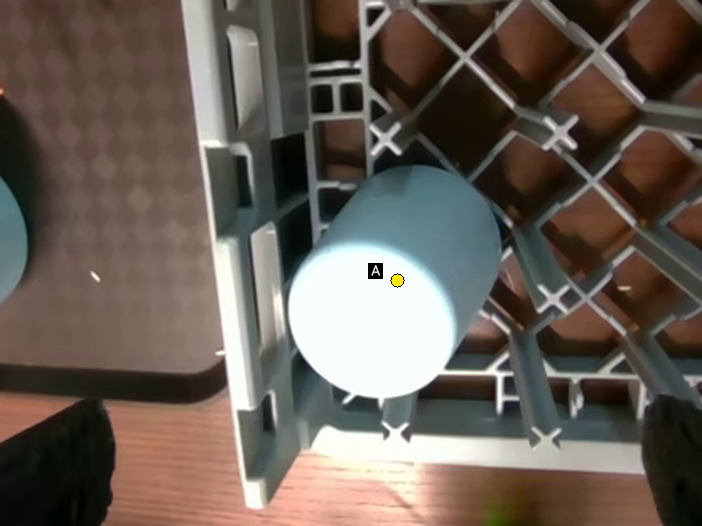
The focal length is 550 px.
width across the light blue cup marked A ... 5.6 cm.
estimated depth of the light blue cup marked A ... 16.8 cm.
